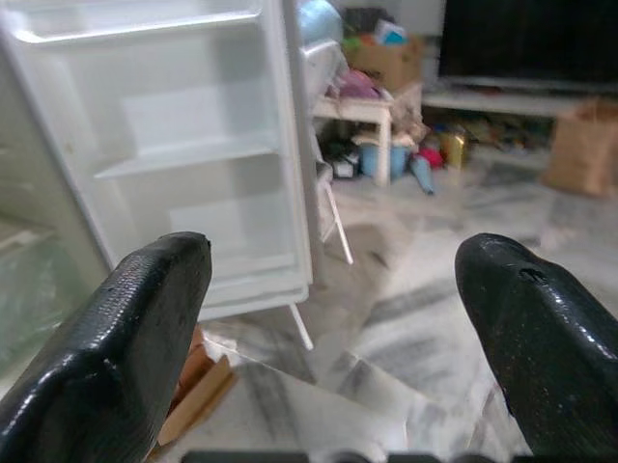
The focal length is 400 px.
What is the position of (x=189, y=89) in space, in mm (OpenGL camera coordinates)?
(-199, 232, -647)

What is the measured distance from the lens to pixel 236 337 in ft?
3.76

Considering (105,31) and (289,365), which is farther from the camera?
(289,365)

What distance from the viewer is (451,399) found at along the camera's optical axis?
3.052 feet

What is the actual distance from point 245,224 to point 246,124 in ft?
0.66

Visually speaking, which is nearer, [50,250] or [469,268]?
[469,268]

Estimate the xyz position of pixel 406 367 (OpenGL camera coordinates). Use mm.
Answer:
(246, -354, -1014)

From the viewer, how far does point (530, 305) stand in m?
0.07

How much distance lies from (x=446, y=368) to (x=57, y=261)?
0.94m

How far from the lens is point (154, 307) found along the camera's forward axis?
0.221 ft

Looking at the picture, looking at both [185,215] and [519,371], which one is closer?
[519,371]

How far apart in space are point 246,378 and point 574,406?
1.05m

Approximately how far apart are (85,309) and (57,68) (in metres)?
0.65

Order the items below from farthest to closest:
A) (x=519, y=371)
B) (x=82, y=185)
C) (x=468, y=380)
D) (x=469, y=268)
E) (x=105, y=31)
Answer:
(x=468, y=380), (x=82, y=185), (x=105, y=31), (x=469, y=268), (x=519, y=371)

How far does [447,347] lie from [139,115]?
3.013ft

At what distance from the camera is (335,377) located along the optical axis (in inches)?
39.54

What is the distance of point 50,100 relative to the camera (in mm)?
589

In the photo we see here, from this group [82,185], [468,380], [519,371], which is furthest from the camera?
[468,380]

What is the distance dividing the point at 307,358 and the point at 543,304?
1.05 metres

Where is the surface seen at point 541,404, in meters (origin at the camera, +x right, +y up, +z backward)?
(0.041, -0.031, -0.069)

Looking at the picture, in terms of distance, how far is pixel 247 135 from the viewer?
0.70 meters

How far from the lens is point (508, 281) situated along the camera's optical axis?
0.258ft

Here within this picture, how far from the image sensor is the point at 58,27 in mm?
545
